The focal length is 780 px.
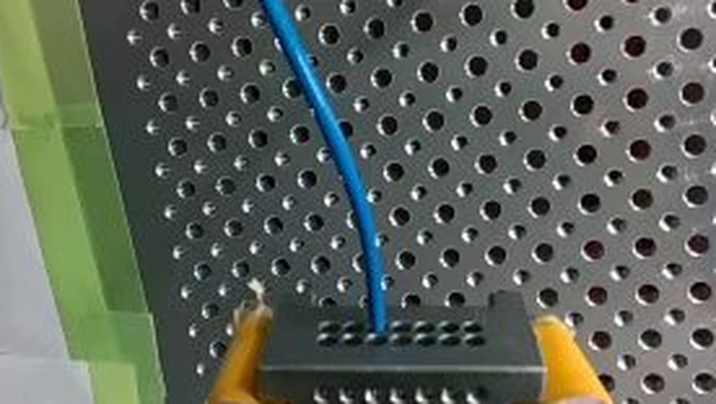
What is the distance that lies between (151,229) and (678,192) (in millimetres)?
236

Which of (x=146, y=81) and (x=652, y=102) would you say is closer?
(x=652, y=102)

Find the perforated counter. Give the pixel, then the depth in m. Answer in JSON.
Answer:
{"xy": [678, 156], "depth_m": 0.302}

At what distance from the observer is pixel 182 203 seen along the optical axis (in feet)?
1.206

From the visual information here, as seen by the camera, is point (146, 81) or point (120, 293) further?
point (120, 293)

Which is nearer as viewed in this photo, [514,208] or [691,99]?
[691,99]

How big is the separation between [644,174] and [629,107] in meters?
0.028

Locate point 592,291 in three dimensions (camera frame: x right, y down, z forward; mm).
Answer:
(100, 38, 328)

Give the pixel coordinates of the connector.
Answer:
(403,350)

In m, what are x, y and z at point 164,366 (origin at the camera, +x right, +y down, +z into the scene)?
(-0.097, 0.083, 0.393)

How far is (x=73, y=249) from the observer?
0.392 m

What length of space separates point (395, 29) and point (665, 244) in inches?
5.51

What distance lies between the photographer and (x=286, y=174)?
1.147ft

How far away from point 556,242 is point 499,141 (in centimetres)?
4.9

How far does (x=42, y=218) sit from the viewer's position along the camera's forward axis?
392 millimetres

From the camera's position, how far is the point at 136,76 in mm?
359

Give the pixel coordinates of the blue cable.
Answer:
[338,141]

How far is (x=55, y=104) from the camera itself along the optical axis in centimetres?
37.5

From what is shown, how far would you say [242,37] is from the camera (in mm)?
340

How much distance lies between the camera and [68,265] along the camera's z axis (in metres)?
0.394
